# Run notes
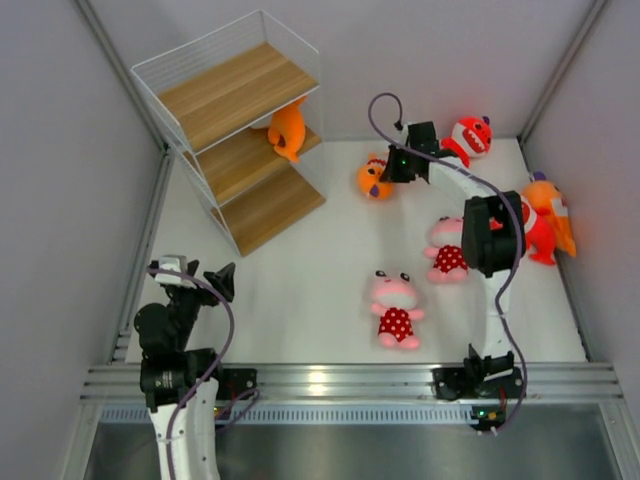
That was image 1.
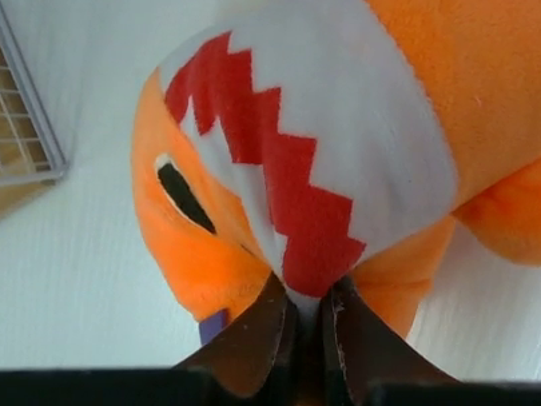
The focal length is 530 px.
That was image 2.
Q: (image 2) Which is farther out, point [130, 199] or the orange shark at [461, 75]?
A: point [130, 199]
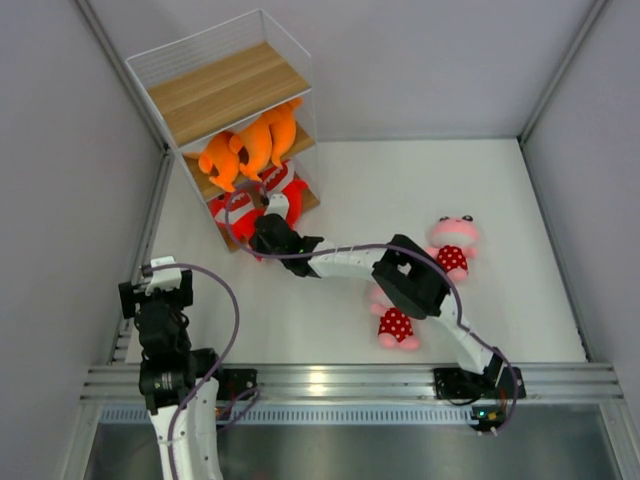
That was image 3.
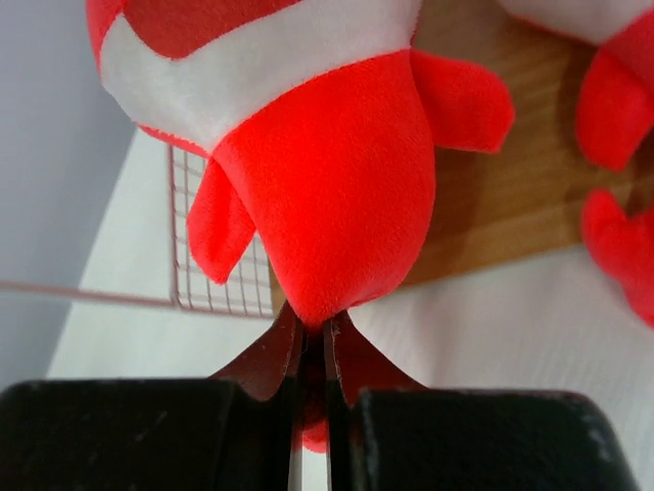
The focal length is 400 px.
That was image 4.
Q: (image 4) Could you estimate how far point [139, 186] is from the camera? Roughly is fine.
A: 345 mm
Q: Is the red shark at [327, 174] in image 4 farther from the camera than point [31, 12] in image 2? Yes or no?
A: no
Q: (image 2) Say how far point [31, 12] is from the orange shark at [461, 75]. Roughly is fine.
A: 238 mm
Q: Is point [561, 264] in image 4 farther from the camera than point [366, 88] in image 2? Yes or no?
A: yes
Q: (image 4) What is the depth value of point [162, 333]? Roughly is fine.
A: 294 mm
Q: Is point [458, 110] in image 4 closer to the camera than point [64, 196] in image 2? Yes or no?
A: yes
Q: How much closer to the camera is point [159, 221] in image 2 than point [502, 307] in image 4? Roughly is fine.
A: 34 mm
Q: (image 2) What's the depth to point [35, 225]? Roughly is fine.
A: 293 mm
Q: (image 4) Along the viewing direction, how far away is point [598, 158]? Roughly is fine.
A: 152 mm
